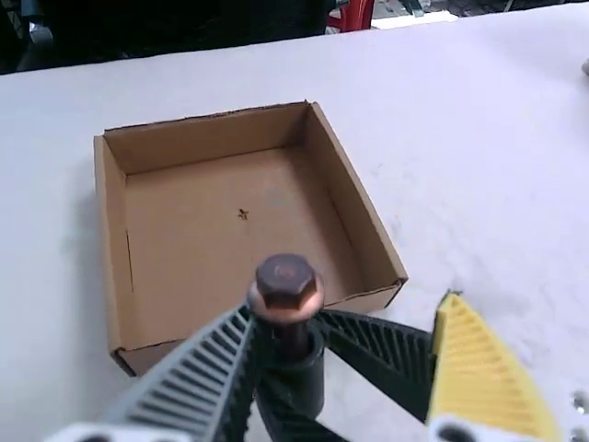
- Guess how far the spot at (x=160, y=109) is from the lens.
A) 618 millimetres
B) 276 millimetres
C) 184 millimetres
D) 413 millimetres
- D
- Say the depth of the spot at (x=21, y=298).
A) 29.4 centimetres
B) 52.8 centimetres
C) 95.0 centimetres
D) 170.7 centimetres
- A
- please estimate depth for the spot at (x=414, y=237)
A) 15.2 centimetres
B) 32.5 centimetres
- B
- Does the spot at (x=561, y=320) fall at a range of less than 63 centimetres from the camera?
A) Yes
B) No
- A
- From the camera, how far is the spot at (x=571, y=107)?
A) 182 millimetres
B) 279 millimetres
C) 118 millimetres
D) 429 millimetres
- D
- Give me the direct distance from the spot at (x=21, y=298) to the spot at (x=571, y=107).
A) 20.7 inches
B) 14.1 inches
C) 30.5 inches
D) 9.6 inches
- A
